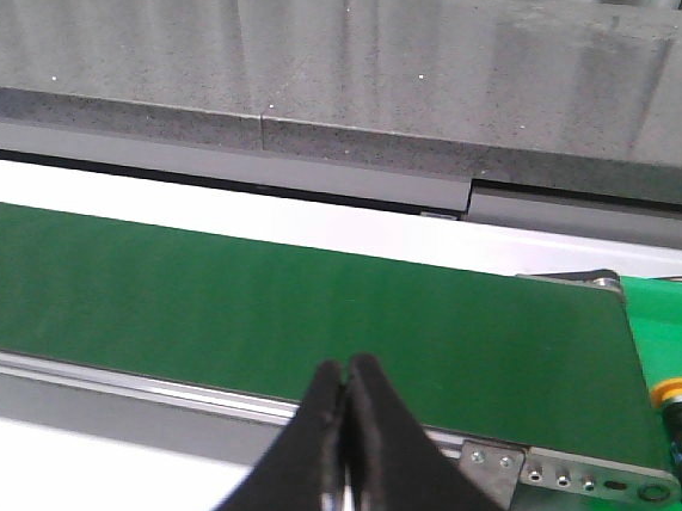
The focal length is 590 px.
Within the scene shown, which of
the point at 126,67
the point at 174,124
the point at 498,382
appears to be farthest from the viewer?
the point at 126,67

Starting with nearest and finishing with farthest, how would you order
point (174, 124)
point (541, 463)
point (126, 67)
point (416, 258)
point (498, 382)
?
point (541, 463), point (498, 382), point (416, 258), point (174, 124), point (126, 67)

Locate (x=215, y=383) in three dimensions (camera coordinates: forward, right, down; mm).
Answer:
(352, -75, 76)

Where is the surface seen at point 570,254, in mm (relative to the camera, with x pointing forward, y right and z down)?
(582, 226, -1)

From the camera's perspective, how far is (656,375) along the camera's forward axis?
1.506 ft

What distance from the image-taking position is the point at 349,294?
1.376ft

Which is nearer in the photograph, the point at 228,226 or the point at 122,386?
the point at 122,386

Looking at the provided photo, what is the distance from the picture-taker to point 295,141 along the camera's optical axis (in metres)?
0.594

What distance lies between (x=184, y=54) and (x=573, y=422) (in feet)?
1.964

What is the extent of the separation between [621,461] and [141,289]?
0.318 m

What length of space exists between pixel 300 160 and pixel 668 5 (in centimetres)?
78.3

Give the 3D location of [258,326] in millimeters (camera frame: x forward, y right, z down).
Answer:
(391, -55, 47)

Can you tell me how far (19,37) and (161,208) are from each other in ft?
1.068

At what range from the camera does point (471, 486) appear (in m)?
0.072

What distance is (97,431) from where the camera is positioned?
405 millimetres

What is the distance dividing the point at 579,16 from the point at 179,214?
704 mm

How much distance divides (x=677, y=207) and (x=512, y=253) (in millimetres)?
167

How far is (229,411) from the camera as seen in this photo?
1.172 feet

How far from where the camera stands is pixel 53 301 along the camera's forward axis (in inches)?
15.88

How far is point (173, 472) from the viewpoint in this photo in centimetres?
38.4

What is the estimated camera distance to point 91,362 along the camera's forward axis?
1.188ft

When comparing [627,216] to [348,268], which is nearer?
[348,268]

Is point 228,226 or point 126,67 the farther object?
point 126,67
